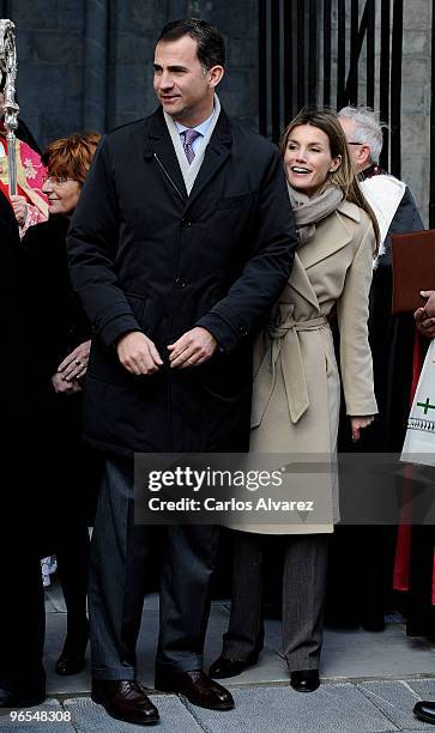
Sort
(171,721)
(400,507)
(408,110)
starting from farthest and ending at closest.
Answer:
1. (408,110)
2. (400,507)
3. (171,721)

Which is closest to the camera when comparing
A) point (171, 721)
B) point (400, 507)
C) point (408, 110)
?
point (171, 721)

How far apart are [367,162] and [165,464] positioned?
1.76m

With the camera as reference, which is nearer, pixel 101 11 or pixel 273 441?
pixel 273 441

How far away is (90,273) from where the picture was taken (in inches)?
162

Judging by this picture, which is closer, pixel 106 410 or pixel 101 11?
pixel 106 410

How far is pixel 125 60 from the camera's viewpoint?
9.29 metres

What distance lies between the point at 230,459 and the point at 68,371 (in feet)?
1.91

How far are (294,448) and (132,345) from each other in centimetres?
72

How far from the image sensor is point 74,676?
4.38m

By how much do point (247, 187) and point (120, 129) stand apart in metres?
0.43

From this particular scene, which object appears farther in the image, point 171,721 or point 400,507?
point 400,507

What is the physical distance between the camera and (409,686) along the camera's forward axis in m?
4.44

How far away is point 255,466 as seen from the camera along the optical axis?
4.45 m

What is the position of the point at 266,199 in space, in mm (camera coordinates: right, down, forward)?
(147, -499, 4203)

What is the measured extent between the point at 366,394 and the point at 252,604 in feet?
2.53

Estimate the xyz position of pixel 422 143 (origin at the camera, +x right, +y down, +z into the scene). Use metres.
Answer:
(1.27, -1.39, 8.74)

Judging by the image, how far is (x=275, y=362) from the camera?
4434 millimetres

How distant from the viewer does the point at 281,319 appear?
4430 millimetres

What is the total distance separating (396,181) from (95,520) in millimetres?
1818

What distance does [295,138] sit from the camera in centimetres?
449

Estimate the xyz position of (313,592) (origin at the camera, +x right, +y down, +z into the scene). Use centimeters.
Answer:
(30, 72, 447)

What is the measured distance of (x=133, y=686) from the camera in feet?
13.5
